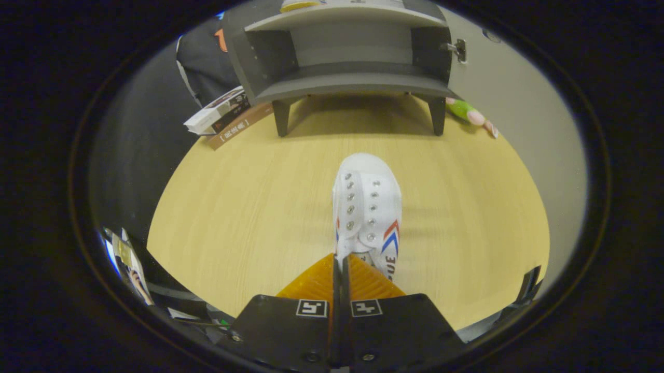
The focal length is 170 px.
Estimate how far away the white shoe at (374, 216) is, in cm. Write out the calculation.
True span ≈ 6.1 cm
Edges: (333, 216), (401, 216)
Span in the image = 401 - 333 = 68 px
Distance = focal length × true span / span in the image = 170 × 6.1 / 68 = 15.2 cm
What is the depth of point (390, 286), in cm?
9.2
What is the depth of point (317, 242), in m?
0.206
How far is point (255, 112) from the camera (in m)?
0.407
